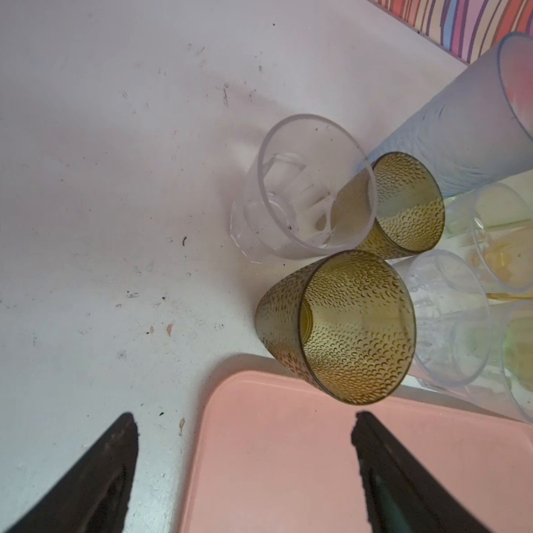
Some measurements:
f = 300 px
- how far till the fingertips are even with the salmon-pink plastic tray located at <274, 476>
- Roughly 7.2 centimeters.
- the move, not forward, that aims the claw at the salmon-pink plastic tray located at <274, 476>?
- 2.3 centimeters to the right and 14.8 centimeters down.
